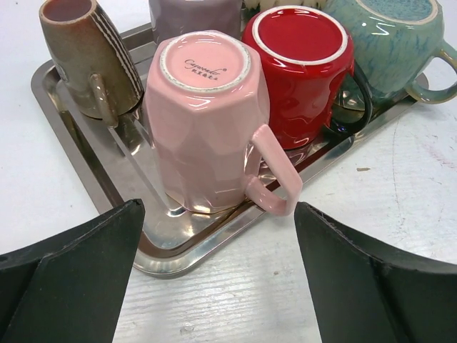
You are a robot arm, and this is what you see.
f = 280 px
If the steel tray at (111, 160) stays put, which way does the red mug at (305, 48) go to reach it, right or left?
left
Of the brown striped mug at (96, 68) and the teal mug at (397, 33), which one is closer to the gripper's fingertips?
brown striped mug
To be at the pink faceted mug at (207, 101), must the steel tray at (111, 160) go farther from the camera or closer to it?
closer
If the pink faceted mug at (207, 101) stays put, does the red mug at (305, 48) need a nudge closer to the camera or farther from the camera to meet it?
closer
Down or up: in the picture, where is the pink faceted mug at (207, 101) compared with the teal mug at (397, 33)?
down
quick one: does the brown striped mug at (96, 68) move right or left to get to the pink faceted mug at (207, 101)?
right
The teal mug at (397, 33) remains still. In the picture, must the steel tray at (111, 160) travel down or up to get to it?
up
